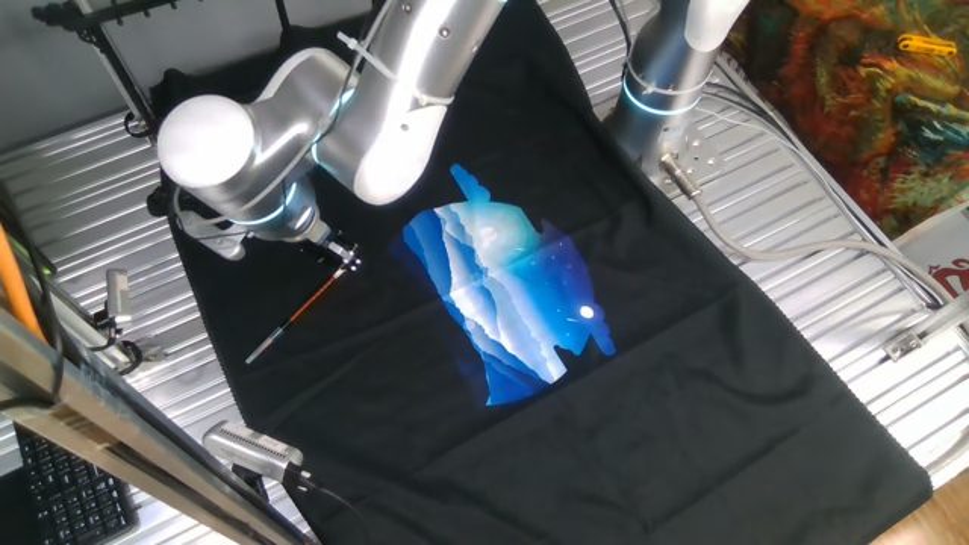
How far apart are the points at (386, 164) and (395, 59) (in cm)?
9.7
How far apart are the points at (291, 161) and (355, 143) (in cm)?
7.8
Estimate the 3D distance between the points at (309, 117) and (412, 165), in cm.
10.9
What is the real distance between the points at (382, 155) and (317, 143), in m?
0.074
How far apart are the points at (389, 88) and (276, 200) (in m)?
0.195
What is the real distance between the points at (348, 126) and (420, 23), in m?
0.121
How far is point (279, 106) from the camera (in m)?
0.676
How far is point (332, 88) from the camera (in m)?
0.686
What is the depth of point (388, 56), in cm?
64.1
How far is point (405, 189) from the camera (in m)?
0.724
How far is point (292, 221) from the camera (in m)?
0.810
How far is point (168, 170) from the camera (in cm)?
63.1
